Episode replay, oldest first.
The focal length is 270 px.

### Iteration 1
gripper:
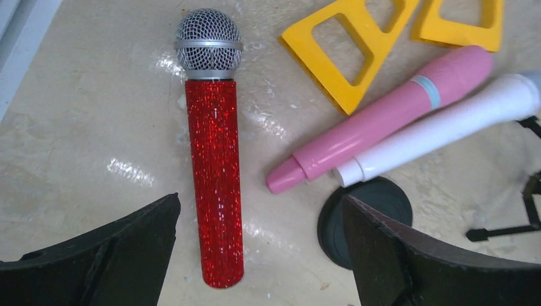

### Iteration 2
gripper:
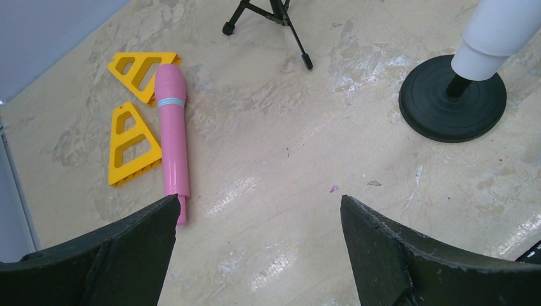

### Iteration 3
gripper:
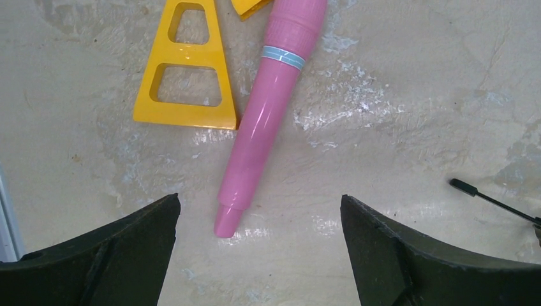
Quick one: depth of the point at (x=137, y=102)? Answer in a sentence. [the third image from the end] The point at (x=137, y=102) sits about 9.0 inches away.
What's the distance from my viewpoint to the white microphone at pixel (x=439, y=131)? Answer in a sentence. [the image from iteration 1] It's about 10.4 inches away.
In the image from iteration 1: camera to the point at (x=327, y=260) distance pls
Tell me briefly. About 12.2 inches.
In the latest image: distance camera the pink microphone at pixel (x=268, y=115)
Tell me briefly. Approximately 9.0 inches.
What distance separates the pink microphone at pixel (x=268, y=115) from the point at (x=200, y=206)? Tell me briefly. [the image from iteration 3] 4.6 inches or so.
